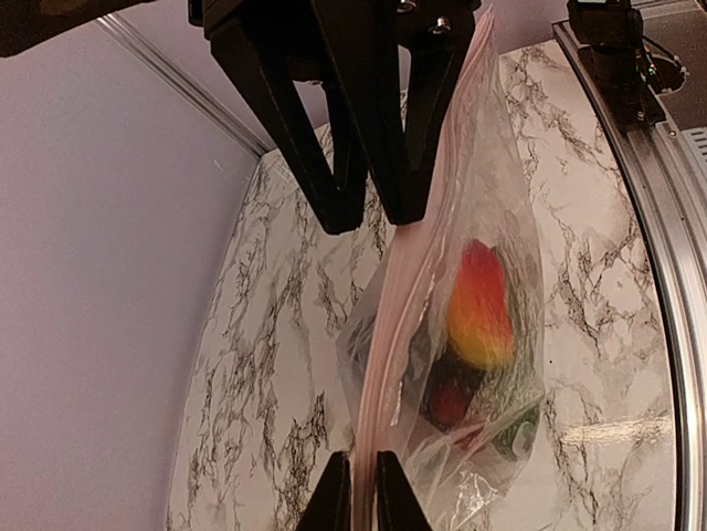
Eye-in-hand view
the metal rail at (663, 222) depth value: 29.2 centimetres.
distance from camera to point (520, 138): 44.8 centimetres.
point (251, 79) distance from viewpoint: 9.9 centimetres.
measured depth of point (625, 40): 28.6 centimetres.
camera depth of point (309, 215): 63.1 centimetres.
